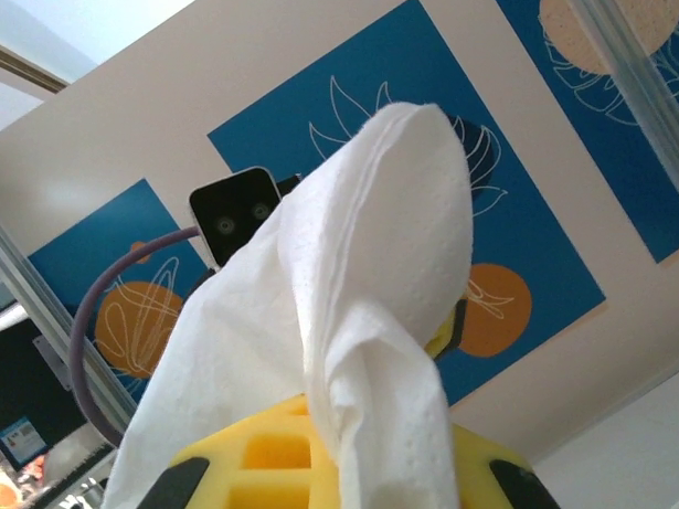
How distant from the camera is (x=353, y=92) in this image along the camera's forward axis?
2.316 ft

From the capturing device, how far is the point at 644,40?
68.5 cm

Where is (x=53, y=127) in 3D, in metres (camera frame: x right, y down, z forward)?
(-0.459, -0.204, 0.692)

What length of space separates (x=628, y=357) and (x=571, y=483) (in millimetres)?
267

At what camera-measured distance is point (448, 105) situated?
71.6cm

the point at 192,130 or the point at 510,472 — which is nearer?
the point at 510,472

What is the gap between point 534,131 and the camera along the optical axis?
2.383ft

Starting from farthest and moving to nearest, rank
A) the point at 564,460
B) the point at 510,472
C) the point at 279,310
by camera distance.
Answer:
the point at 564,460
the point at 279,310
the point at 510,472

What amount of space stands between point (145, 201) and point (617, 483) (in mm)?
813

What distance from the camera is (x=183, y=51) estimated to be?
2.264ft

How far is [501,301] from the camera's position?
2.435 ft

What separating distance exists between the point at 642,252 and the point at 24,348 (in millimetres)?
1190

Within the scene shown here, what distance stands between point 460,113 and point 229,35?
39.6 cm

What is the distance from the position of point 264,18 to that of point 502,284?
1.933 ft

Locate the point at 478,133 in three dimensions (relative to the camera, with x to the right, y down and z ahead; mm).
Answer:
(232, -203, 722)

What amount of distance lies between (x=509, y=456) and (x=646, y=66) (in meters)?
0.858

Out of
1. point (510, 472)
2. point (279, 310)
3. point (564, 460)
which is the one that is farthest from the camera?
point (564, 460)

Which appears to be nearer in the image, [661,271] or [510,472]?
[510,472]

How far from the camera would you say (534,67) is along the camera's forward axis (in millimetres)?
718

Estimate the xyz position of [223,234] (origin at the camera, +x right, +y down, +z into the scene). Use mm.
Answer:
(-56, -10, 211)

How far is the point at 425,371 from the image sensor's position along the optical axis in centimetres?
6.6

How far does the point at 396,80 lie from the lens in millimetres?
708

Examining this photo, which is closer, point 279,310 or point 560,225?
point 279,310
